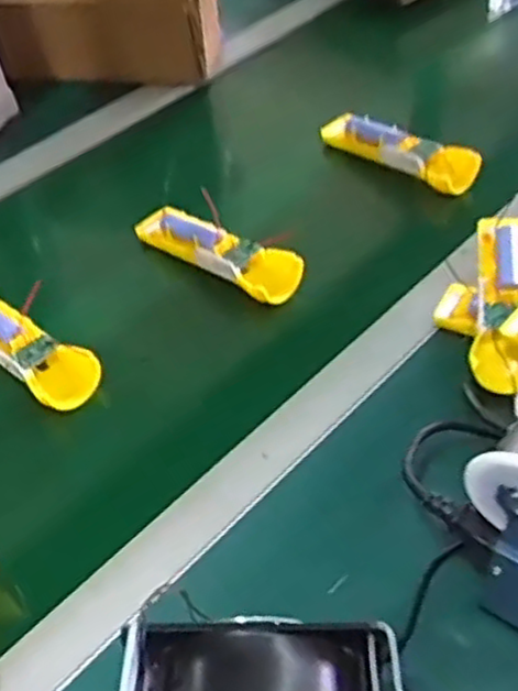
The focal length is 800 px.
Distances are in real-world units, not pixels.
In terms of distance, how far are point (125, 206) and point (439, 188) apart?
0.43 meters

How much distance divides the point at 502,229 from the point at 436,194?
0.14 metres

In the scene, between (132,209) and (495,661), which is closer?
(495,661)

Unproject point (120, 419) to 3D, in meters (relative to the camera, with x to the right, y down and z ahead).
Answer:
(-0.139, 0.074, 0.794)

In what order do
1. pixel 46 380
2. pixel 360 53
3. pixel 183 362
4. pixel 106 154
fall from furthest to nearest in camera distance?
pixel 360 53
pixel 106 154
pixel 183 362
pixel 46 380

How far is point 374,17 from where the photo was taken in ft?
3.45

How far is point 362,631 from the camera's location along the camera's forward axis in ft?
1.17

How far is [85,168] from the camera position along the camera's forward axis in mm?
981

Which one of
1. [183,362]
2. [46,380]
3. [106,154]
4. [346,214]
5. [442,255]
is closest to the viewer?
[46,380]

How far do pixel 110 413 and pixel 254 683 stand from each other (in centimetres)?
48.9

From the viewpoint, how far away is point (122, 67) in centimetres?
89.9

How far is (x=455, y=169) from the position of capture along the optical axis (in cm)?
75.2

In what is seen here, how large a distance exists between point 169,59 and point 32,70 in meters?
0.18

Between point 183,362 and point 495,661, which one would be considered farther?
point 183,362

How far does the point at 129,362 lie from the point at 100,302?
0.28 meters

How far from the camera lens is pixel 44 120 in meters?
0.95

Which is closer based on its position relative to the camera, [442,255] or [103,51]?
[442,255]

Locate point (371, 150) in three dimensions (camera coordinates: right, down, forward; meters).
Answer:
(0.110, -0.191, 0.791)

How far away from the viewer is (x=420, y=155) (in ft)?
2.48

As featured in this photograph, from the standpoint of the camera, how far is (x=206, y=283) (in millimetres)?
723

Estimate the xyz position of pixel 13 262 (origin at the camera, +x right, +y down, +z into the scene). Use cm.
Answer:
(-29.7, -10.0, 96.5)

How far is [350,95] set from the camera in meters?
1.14

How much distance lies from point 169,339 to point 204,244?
11.0 centimetres
